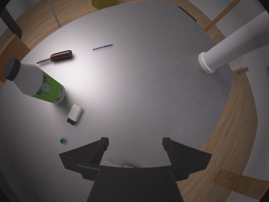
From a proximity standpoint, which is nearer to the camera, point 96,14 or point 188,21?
point 96,14

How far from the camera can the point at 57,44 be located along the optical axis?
207 mm

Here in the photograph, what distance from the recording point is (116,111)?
0.21 metres

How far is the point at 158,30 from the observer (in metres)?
0.28

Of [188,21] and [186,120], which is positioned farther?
[188,21]

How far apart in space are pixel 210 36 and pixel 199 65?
2.55 metres

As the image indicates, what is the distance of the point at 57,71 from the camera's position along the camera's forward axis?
0.20 m

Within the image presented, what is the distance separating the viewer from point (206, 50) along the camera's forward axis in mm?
328

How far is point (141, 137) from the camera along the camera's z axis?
0.699 ft

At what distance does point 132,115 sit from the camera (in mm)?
218

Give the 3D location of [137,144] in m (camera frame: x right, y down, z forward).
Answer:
(0.007, 0.097, 0.209)

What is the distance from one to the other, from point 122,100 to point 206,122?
0.882 feet

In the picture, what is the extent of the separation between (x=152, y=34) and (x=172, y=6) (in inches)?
14.98

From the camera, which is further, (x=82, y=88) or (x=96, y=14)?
(x=96, y=14)

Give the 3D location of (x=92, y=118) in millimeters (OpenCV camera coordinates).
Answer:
(-90, 38, 200)

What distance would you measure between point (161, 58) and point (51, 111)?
324mm

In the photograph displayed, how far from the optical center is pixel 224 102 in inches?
11.78
